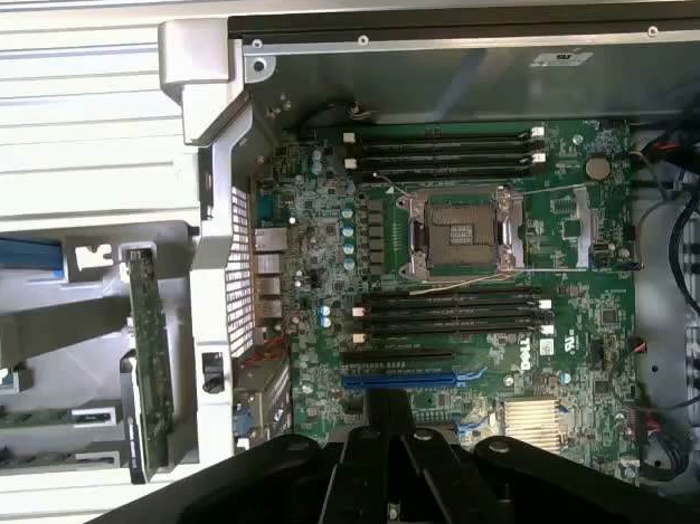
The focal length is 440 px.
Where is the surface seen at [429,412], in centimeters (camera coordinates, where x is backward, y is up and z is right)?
(-35.6, -12.3, 6.5)

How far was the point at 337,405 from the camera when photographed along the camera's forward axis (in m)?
0.358

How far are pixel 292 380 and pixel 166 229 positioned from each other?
0.167 meters

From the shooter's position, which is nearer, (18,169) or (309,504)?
(309,504)

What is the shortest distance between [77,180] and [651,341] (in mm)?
501

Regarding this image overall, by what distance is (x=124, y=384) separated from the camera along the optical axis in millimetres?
299

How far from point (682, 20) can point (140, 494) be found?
501 millimetres

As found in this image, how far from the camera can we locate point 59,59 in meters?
0.382

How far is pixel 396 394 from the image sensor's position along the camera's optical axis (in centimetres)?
14.2

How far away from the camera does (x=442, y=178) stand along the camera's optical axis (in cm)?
35.4

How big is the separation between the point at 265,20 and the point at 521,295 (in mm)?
269

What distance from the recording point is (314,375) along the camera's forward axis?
35.8 centimetres

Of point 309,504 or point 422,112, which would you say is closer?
point 309,504

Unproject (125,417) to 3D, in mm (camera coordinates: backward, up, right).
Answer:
(-300, -107, -154)

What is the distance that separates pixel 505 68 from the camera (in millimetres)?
254

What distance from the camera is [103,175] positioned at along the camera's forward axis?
0.381 meters

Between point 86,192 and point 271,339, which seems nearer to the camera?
point 271,339
